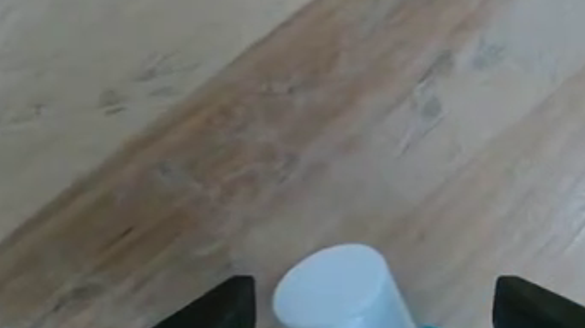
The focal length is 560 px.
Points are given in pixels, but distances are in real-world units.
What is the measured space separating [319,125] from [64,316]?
54 mm

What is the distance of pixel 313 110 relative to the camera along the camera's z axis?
0.313 ft

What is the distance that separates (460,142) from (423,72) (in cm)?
1.6

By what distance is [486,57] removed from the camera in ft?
0.33

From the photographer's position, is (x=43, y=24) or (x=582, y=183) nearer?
(x=43, y=24)

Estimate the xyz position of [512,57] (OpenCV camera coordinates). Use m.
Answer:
(0.041, -0.020, 0.102)

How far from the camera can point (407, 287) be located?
0.365 feet

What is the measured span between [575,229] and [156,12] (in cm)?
9.7

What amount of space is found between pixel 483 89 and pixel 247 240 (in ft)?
0.17

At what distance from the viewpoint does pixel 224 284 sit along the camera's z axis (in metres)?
0.10

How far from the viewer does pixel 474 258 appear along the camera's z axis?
0.11 meters

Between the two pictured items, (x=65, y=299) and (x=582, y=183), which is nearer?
(x=65, y=299)

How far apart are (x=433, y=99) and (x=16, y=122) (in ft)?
0.23

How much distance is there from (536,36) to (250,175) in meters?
0.06

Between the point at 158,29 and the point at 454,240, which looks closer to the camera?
the point at 158,29

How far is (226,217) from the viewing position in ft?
0.32

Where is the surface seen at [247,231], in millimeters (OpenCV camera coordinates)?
(-8, 12, 99)

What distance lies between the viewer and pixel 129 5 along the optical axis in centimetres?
8.4

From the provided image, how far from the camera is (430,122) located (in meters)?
0.10

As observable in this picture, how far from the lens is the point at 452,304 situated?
4.56 inches

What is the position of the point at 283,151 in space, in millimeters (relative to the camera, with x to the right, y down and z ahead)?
(-1, -2, 96)
